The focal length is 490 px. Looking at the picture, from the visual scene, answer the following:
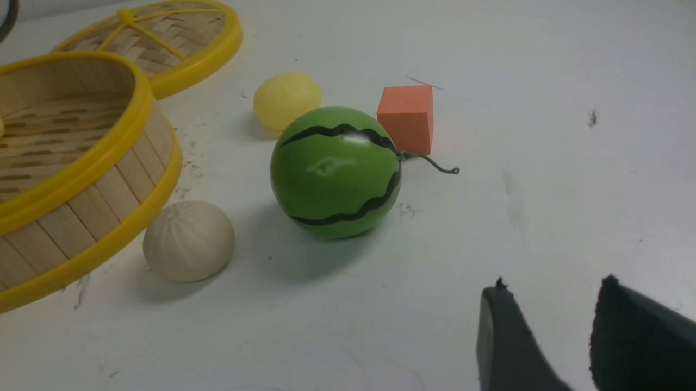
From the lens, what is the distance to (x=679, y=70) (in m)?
0.372

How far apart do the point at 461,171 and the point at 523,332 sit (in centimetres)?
25.0

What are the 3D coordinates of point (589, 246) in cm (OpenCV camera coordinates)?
(12.8, 2.4, 27.6)

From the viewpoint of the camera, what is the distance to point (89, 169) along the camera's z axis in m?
0.293

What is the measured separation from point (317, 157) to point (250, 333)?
101mm

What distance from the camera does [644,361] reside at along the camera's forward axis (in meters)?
0.087

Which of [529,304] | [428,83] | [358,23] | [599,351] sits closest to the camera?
[599,351]

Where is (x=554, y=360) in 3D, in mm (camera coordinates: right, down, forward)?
(93, 74, 234)

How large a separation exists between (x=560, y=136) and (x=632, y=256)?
0.109 meters

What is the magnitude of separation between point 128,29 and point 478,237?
1.512ft

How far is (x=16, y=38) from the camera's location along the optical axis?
0.658 meters

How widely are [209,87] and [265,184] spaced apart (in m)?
0.172

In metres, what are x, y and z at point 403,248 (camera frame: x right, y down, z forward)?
(0.027, 0.027, 0.295)

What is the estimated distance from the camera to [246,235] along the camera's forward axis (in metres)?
0.326

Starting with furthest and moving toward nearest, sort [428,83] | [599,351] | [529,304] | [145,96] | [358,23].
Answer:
1. [358,23]
2. [428,83]
3. [145,96]
4. [529,304]
5. [599,351]

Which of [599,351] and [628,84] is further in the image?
[628,84]

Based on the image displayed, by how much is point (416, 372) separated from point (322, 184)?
10.5 centimetres

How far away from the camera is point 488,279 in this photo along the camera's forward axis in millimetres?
269

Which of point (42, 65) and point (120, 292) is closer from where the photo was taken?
point (120, 292)

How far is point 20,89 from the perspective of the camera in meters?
0.426

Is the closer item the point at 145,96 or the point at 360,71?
the point at 145,96

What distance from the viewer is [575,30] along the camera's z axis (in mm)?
429

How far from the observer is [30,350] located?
0.916ft
